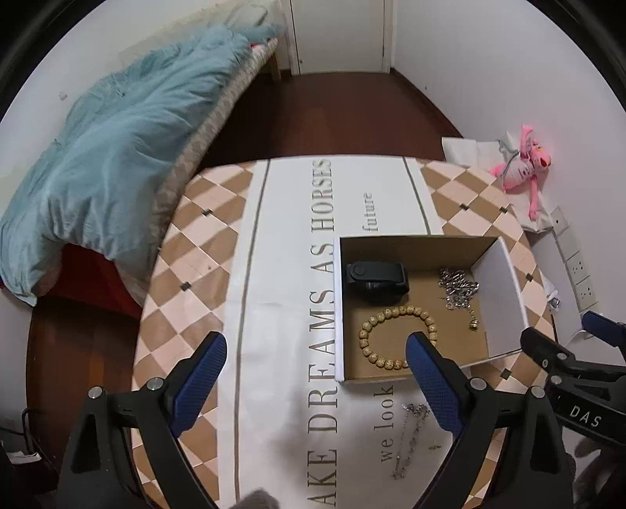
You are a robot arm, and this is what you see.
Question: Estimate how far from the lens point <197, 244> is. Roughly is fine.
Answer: 304 mm

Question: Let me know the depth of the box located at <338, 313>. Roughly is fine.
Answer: 177 mm

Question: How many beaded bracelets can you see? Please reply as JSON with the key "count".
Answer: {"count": 1}

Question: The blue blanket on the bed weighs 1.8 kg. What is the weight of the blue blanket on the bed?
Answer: The blue blanket weighs 1.8 kg.

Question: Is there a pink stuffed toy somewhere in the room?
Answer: Yes, there is a pink stuffed toy by the wall on the right.

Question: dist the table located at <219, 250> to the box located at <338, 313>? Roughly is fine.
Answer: 194 mm

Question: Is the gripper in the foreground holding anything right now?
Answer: No, its jaws are open and nothing is held between them.

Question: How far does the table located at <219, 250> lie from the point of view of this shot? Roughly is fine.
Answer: 296 mm

